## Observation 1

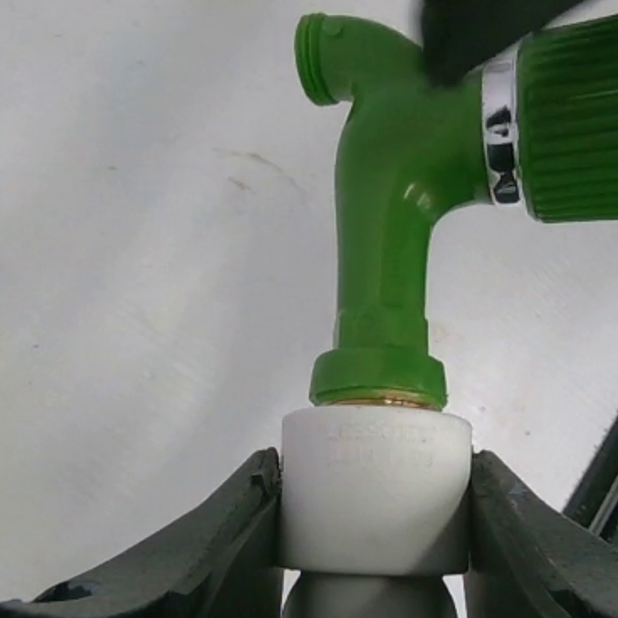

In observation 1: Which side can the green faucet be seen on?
Right.
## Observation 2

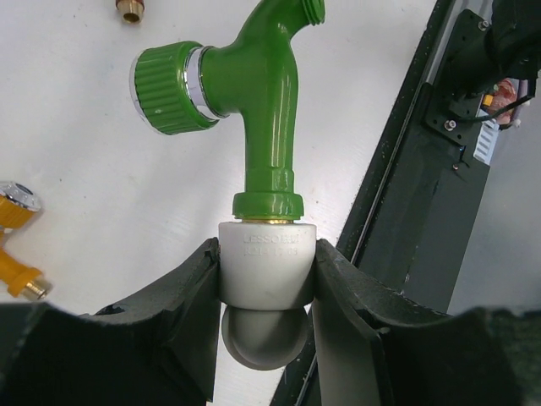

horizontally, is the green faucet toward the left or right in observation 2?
Left.
